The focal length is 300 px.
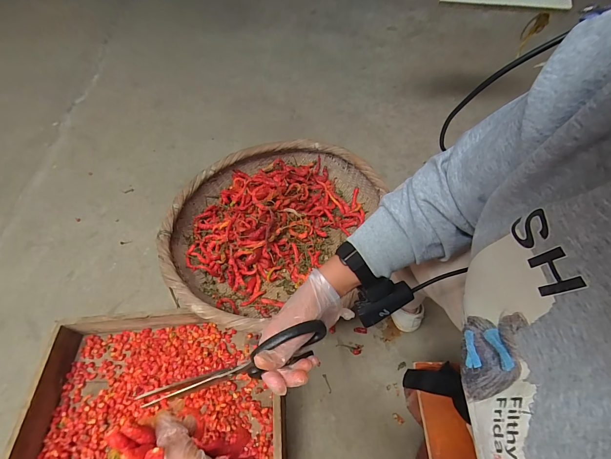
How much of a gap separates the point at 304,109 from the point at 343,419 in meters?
1.080

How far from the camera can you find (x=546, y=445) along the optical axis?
0.163 metres

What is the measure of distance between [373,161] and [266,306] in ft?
2.181

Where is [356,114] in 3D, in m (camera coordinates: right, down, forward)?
(0.205, -0.463, 1.191)

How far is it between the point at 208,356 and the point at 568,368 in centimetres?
65.4

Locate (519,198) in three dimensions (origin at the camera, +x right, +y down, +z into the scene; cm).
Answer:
(16.8, -2.4, 23.2)

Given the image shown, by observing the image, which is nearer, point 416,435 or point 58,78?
point 416,435

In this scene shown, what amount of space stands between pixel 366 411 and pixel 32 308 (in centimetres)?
89.2

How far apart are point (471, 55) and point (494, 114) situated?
1.385 m

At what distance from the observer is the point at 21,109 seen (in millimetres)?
1308

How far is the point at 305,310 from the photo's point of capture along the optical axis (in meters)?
0.328

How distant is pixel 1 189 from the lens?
1062mm

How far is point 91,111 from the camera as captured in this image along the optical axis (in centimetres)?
128.7

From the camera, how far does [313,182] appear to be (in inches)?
32.65

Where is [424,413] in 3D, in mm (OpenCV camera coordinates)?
(177, 272, 438)

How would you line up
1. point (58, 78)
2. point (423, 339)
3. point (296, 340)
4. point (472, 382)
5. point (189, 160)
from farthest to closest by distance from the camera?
point (58, 78)
point (189, 160)
point (423, 339)
point (296, 340)
point (472, 382)

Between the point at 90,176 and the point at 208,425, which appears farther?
the point at 90,176

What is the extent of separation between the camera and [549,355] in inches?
7.72

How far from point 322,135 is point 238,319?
0.795m

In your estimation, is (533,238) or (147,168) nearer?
(533,238)

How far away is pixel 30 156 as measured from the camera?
1149 mm

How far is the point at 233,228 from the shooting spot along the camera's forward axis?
28.05 inches

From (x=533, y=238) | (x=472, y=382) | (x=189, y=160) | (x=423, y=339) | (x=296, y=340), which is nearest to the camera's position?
(x=533, y=238)
